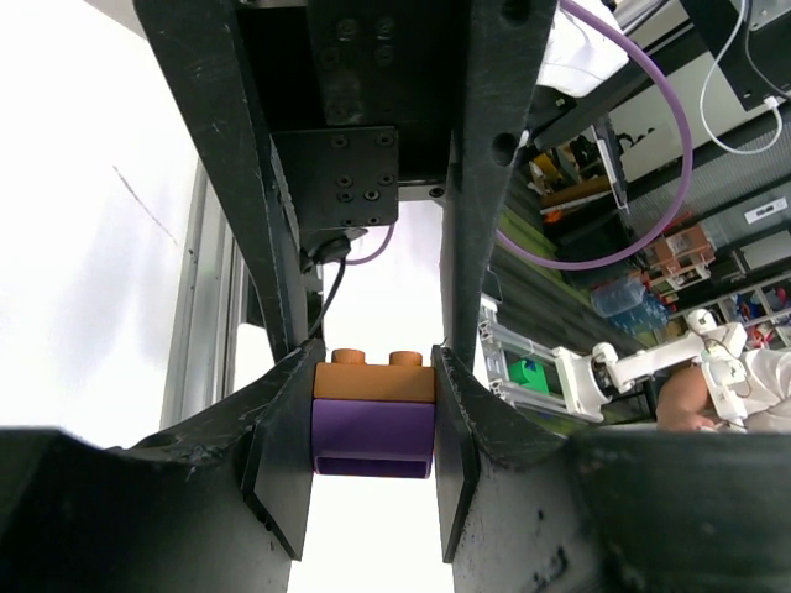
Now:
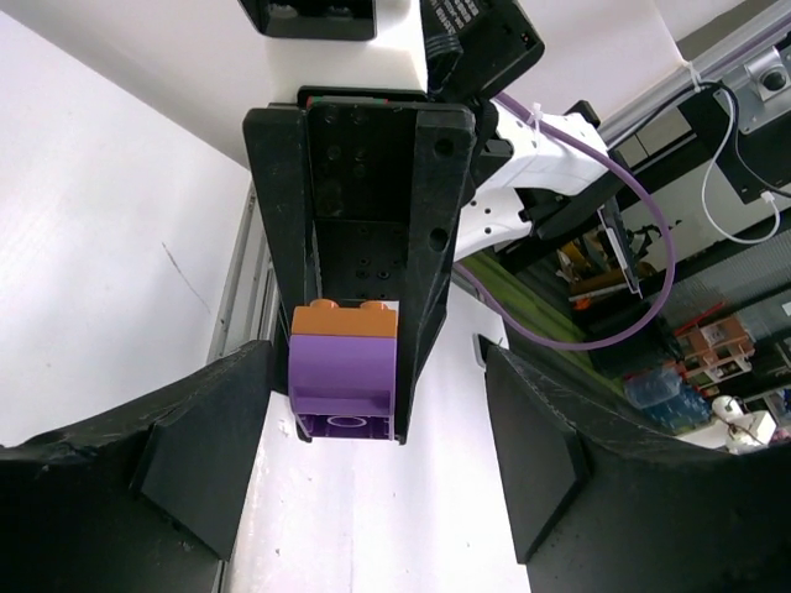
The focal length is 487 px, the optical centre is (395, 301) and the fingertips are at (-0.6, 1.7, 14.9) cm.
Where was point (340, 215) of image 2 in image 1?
[359, 122]
